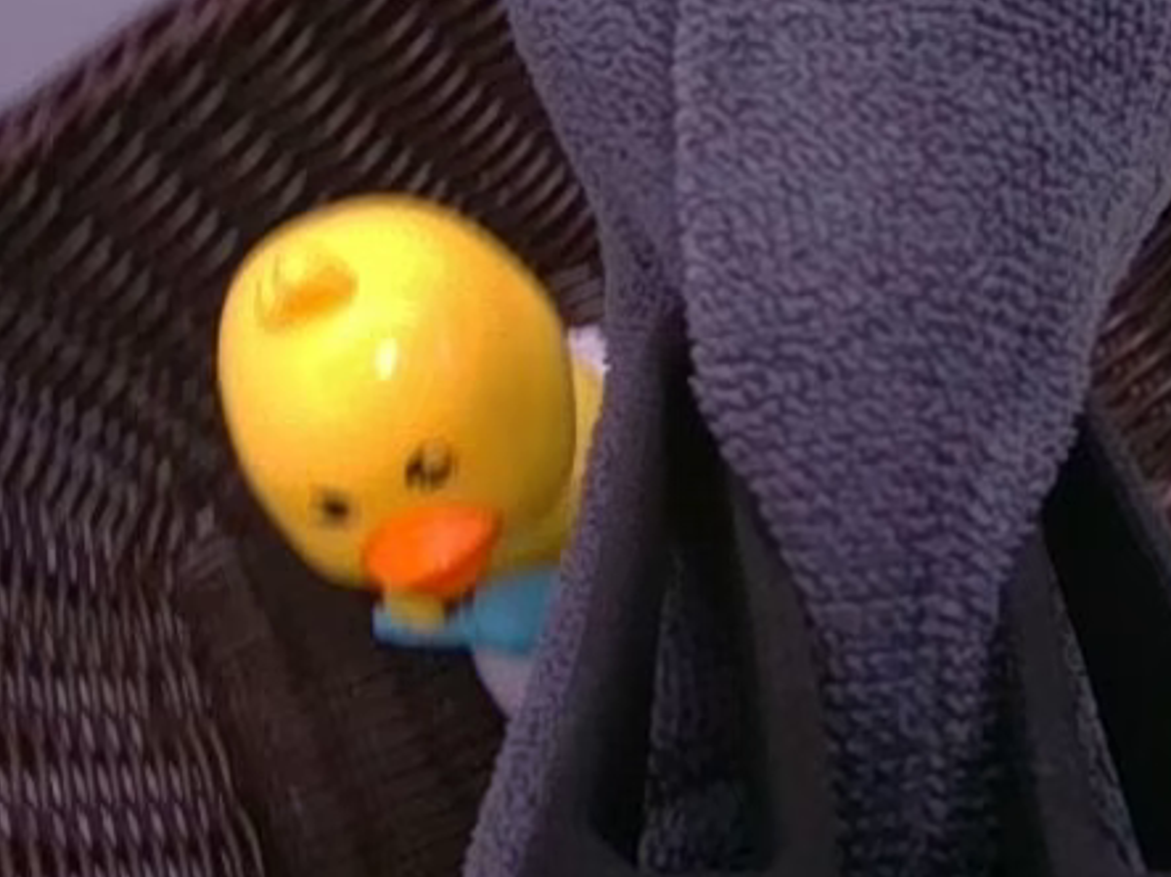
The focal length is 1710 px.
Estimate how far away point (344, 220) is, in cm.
25.2
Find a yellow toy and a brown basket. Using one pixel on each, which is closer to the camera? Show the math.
Yellow toy: pixel (405, 384), depth ≈ 24.7 cm
Brown basket: pixel (112, 788), depth ≈ 33.9 cm
Compare the depths: 24.7 < 33.9
Closer to the camera: yellow toy
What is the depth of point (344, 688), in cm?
36.9
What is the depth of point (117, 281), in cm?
34.8
